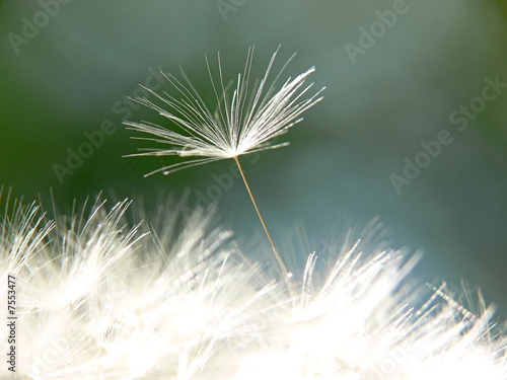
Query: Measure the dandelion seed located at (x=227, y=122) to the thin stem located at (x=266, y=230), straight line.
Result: 1.4 cm
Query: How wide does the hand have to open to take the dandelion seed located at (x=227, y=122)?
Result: 1.2 cm
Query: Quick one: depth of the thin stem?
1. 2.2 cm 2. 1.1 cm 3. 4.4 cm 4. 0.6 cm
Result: 3
